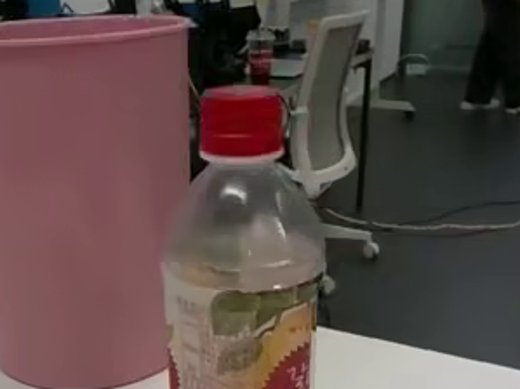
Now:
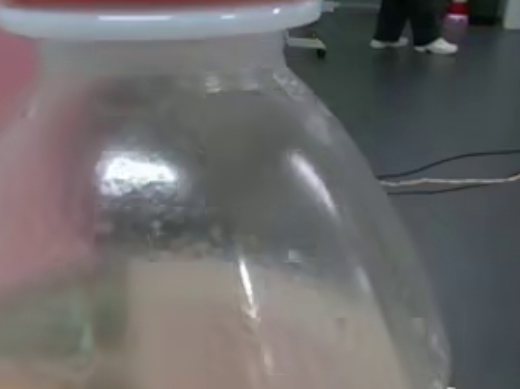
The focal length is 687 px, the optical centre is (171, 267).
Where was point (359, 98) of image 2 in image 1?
[445, 158]
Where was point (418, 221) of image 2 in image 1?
[496, 276]
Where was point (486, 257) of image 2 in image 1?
out of view
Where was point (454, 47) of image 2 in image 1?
out of view
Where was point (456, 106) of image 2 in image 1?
out of view
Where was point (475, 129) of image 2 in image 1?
out of view
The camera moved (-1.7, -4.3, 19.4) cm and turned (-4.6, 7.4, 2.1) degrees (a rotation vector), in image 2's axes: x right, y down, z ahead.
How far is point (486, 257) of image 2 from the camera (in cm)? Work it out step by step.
Same point in image 1: out of view, so can't triangulate
Depth: about 213.0 cm
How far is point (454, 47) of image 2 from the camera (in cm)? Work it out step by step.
Same point in image 1: out of view, so can't triangulate
Depth: about 476.4 cm
